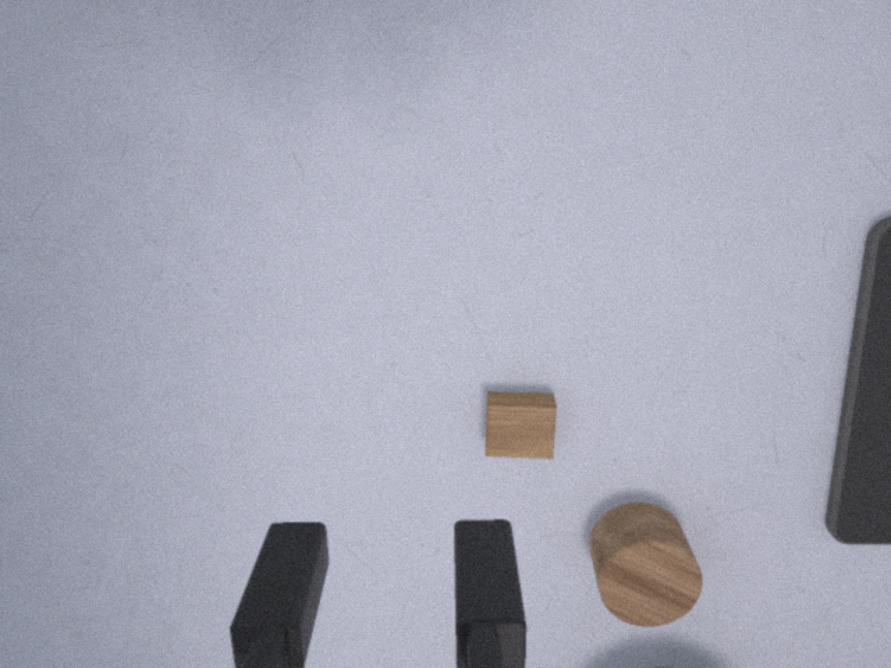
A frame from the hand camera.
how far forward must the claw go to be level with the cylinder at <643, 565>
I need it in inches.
Around 6.3 inches forward.

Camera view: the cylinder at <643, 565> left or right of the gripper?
Right!

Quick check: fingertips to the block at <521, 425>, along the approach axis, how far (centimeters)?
About 18.3 centimeters along the axis.

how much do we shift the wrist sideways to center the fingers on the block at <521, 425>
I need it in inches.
About 1.7 inches right.

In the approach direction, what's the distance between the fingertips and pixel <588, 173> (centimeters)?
Something like 20.1 centimeters.

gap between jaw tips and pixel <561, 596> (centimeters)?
About 26.6 centimeters straight-line.

